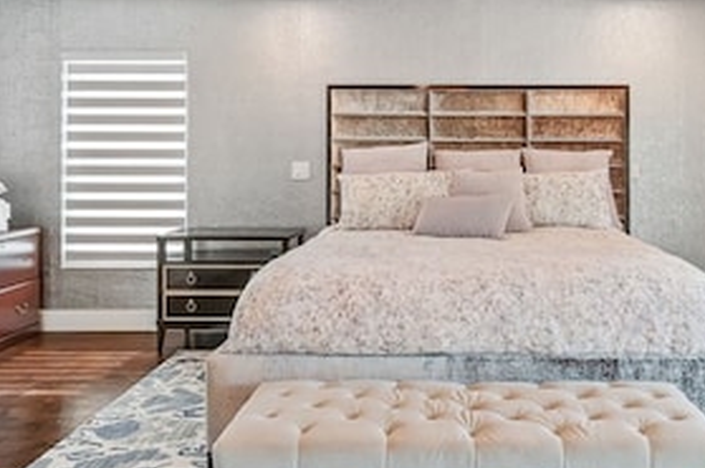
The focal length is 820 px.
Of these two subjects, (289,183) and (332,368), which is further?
(289,183)

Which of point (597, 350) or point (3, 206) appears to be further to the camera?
point (3, 206)

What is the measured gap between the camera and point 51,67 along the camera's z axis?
604cm

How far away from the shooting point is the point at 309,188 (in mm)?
5926

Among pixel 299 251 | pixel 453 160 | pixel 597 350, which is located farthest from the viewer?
pixel 453 160

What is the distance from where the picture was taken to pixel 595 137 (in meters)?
5.67

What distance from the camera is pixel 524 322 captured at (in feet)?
10.4

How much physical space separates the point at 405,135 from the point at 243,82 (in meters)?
1.22

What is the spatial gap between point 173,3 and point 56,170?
145 centimetres

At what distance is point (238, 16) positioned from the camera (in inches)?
230

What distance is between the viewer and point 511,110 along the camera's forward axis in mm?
5692

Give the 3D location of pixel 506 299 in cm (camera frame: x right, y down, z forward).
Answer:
(61, 25, 319)

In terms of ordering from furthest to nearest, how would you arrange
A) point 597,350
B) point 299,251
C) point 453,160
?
point 453,160
point 299,251
point 597,350

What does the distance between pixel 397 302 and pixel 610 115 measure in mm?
3122

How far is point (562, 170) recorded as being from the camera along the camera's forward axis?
203 inches

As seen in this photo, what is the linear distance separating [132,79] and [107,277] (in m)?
1.42

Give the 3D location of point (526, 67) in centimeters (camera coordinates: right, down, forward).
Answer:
(125, -119, 565)

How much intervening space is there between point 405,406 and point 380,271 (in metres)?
0.71

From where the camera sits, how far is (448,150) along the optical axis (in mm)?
5679

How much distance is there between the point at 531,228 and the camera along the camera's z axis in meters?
4.73

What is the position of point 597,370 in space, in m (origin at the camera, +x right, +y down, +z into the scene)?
(0.93, 0.51, 3.08)

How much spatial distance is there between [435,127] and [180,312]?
211cm

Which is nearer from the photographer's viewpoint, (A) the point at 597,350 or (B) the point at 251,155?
(A) the point at 597,350
